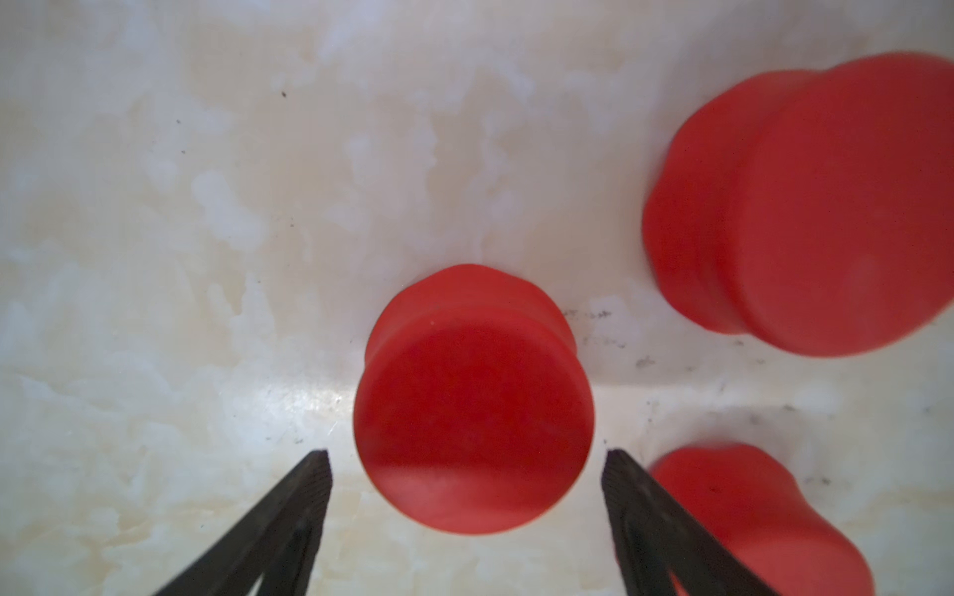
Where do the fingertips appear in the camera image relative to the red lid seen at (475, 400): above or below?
Below
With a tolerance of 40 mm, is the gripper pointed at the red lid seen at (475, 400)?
Yes
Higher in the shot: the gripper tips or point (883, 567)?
The gripper tips
